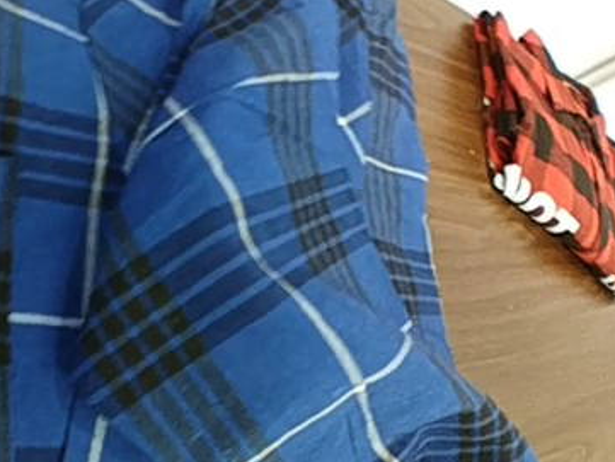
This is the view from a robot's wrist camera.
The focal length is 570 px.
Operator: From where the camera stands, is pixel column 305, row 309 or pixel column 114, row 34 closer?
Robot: Pixel column 305, row 309.
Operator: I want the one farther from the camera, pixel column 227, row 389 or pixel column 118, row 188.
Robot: Pixel column 118, row 188.
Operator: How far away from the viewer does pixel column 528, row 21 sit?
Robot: 63.1 centimetres.
